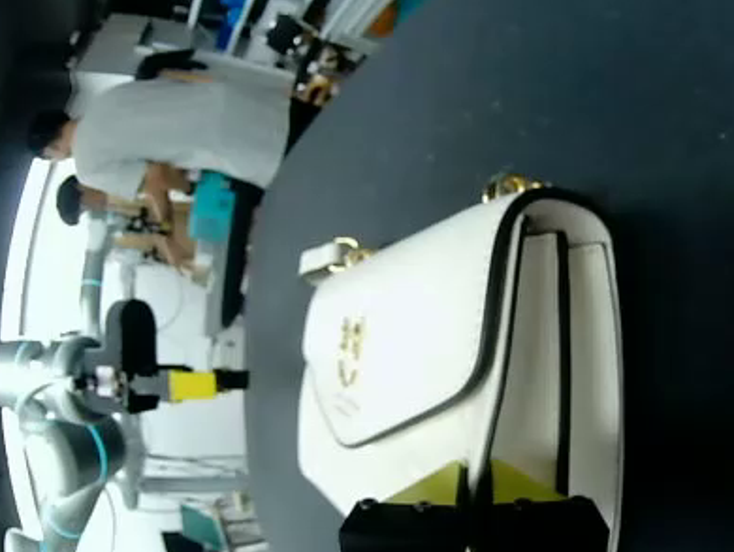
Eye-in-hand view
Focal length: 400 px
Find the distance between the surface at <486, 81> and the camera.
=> Roughly 21.5cm from the viewpoint.
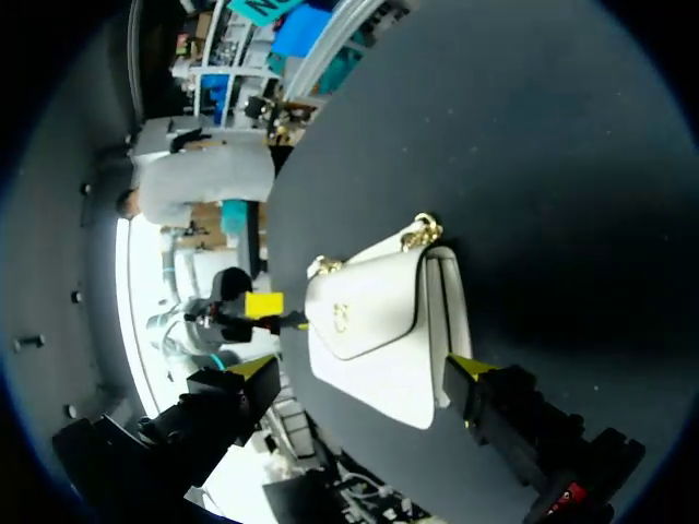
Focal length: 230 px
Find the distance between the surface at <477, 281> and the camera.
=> Roughly 15.6cm from the viewpoint.
